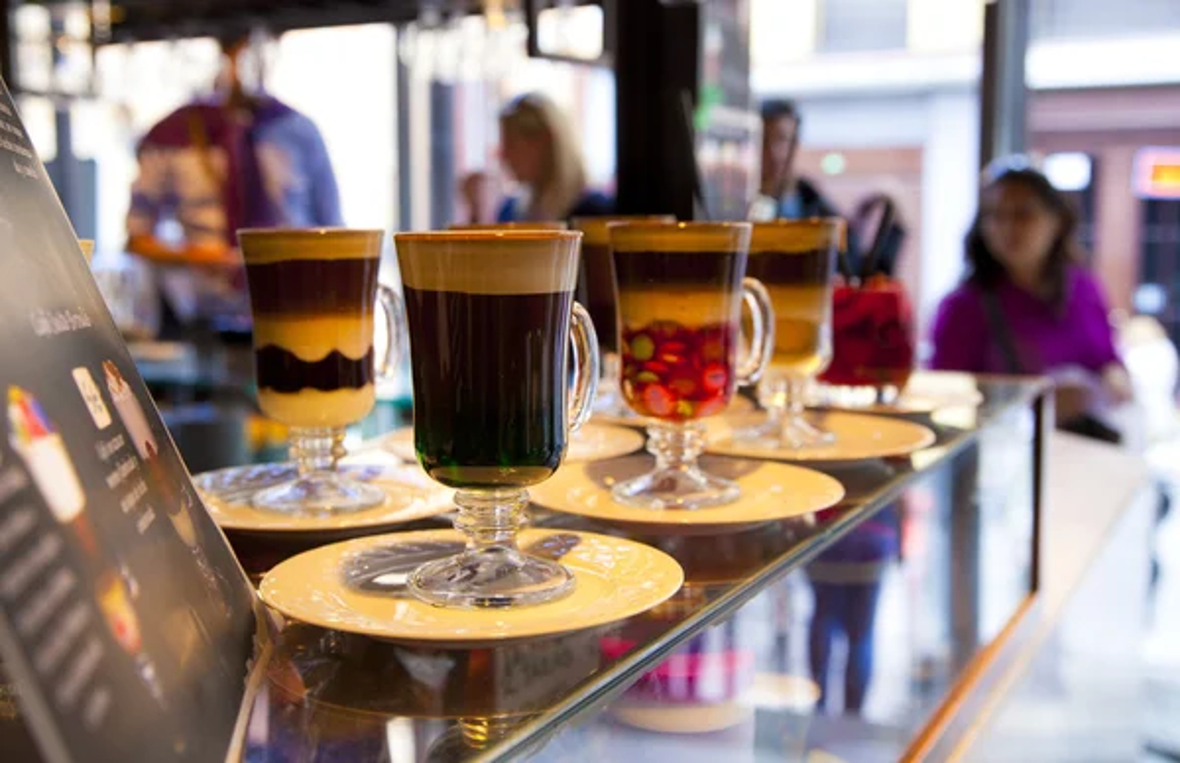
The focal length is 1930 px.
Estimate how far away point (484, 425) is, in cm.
78.3
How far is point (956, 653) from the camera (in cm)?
126.3
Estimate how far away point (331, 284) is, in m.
0.940
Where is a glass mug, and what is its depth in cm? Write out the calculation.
Pixel: (494, 396)
Endpoints: (494, 604), (498, 231)
Span in the image = √((498 - 494)² + (604 - 231)²) = 373 px
Physical span ≈ 15.2 cm
Distance from the camera = focal length · physical span / span in the image = 1930 · 15.2 / 373 = 78.6 cm
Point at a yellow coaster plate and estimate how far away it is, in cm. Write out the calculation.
Pixel: (413, 620)
Endpoints: (260, 592), (681, 581)
Span in the image = √((681 - 260)² + (592 - 581)²) = 421 px
Physical span ≈ 16.3 cm
Distance from the camera = focal length · physical span / span in the image = 1930 · 16.3 / 421 = 74.7 cm
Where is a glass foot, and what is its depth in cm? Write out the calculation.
Pixel: (490, 581)
Endpoints: (410, 581), (573, 579)
Span in the image = √((573 - 410)² + (581 - 579)²) = 163 px
Physical span ≈ 6.4 cm
Distance from the camera = focal length · physical span / span in the image = 1930 · 6.4 / 163 = 75.8 cm
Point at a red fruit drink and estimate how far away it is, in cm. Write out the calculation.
Pixel: (872, 337)
Endpoints: (868, 386), (878, 278)
Span in the image = √((878 - 868)² + (386 - 278)²) = 108 px
Physical span ≈ 7.2 cm
Distance from the camera = focal length · physical span / span in the image = 1930 · 7.2 / 108 = 128.7 cm
